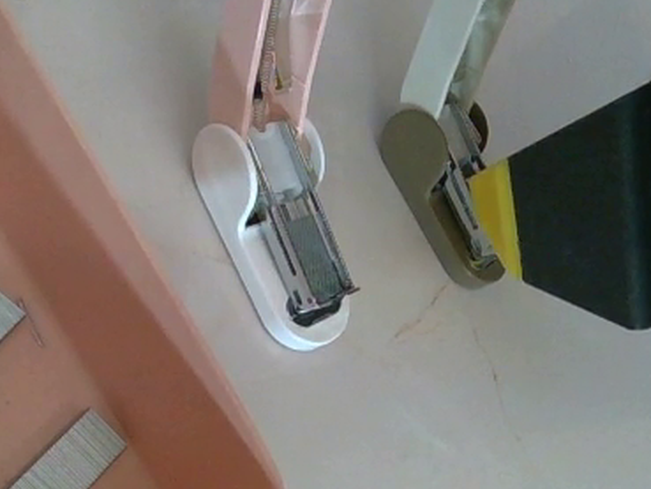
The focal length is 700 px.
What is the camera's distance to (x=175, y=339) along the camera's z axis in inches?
5.29

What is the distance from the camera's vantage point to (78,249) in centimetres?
14.5

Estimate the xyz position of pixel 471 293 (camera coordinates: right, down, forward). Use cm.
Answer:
(5.1, 1.8, 24.6)

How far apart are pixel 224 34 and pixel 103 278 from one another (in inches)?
2.72

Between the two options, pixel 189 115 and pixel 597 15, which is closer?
pixel 189 115

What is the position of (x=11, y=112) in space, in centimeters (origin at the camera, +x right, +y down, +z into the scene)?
(-6.6, -2.8, 14.5)

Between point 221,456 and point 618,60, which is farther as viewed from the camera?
point 618,60

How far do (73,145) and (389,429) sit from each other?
12.3 cm

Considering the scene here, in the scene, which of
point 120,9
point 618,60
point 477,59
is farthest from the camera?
point 618,60

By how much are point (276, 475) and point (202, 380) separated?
0.077 feet

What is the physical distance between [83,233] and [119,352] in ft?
0.087

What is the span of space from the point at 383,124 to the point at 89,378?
0.140m

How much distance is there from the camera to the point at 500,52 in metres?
0.308

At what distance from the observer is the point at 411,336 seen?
0.223m

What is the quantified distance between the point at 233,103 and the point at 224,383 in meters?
0.078

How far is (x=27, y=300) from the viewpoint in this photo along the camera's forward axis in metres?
0.157

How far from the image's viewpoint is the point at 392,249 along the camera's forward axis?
23.1cm

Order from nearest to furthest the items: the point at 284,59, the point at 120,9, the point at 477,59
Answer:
1. the point at 284,59
2. the point at 120,9
3. the point at 477,59

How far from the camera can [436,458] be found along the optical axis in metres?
0.212

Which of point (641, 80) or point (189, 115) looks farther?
point (641, 80)

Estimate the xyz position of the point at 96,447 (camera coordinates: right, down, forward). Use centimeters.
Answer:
(-5.2, 4.5, 15.0)

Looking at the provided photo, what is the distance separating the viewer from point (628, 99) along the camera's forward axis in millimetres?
165

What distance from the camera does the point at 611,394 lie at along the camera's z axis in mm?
273
